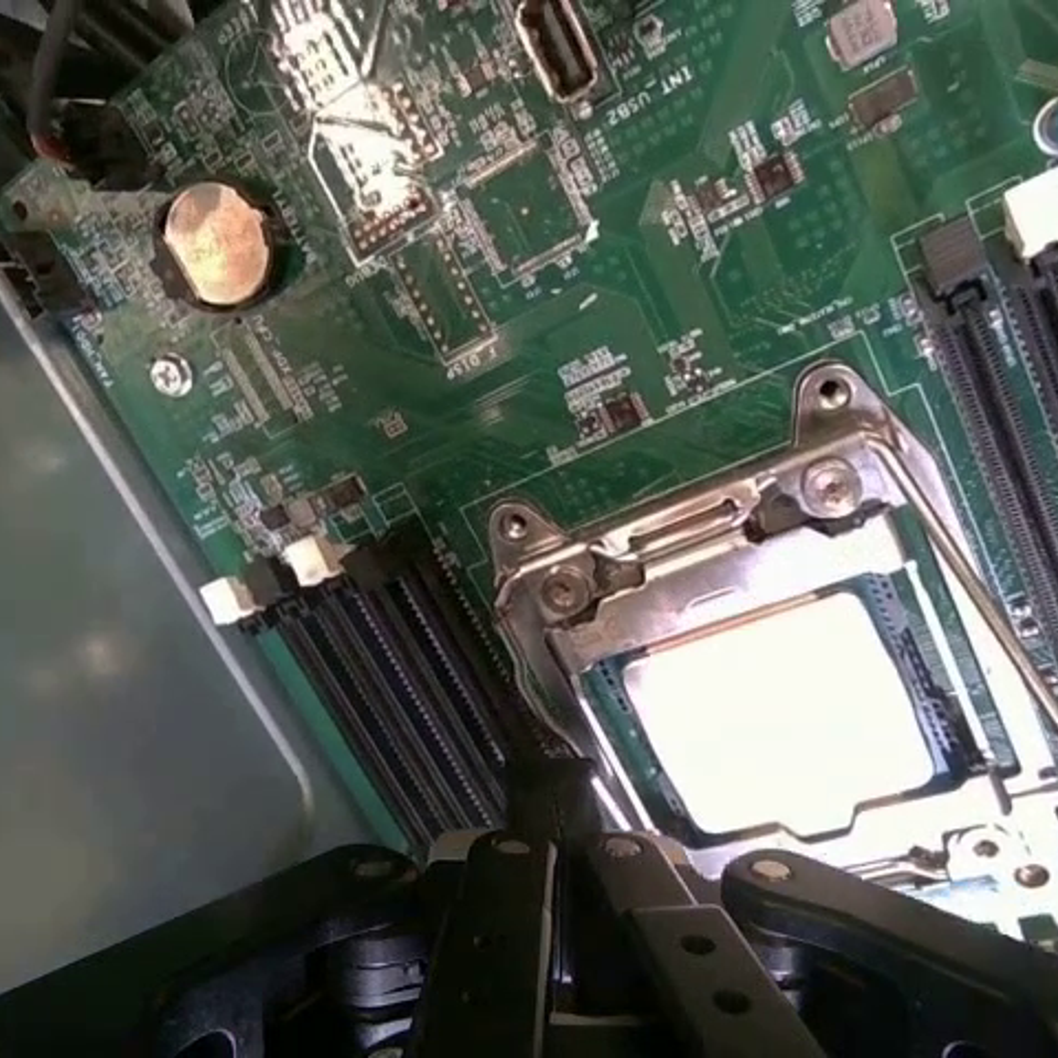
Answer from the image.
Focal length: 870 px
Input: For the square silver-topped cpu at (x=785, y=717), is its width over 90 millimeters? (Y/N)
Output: N.
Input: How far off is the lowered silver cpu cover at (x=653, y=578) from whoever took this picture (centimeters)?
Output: Close to 14.3 centimeters.
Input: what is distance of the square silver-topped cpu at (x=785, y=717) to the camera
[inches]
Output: Depth: 5.7 inches.
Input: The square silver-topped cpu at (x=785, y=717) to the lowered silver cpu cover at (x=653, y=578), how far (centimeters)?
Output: Just about 3.2 centimeters.
